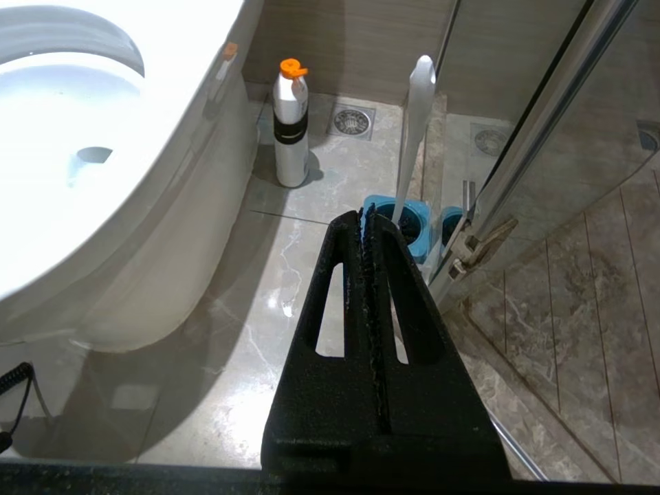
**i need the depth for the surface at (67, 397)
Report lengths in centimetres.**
68.6cm

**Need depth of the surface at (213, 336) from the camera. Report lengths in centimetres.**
73.8cm

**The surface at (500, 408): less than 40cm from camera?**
No

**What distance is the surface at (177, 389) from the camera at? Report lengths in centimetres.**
69.5cm

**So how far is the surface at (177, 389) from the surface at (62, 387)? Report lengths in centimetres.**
18.7cm

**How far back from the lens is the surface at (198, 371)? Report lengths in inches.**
27.9in

